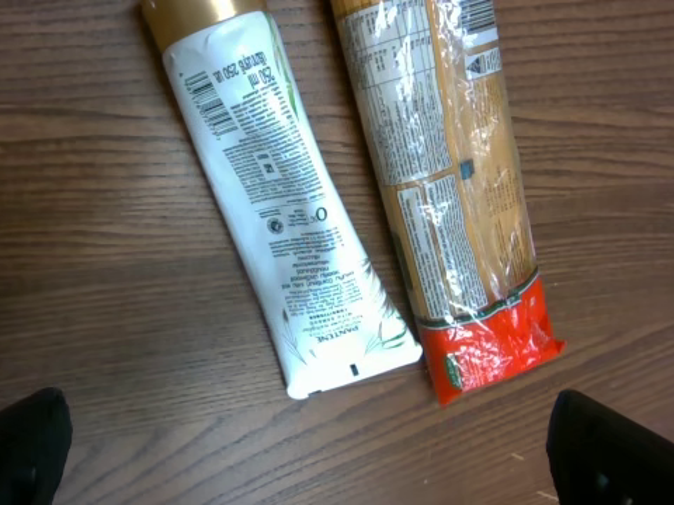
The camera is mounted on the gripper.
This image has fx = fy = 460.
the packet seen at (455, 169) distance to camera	9.2 inches.
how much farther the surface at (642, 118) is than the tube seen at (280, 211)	4.8 inches.
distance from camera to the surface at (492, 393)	12.7 inches.
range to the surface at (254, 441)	10.2 inches.
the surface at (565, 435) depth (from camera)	3.3 inches.
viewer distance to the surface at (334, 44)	9.1 inches.
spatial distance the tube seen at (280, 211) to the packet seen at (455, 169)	3.7 inches.
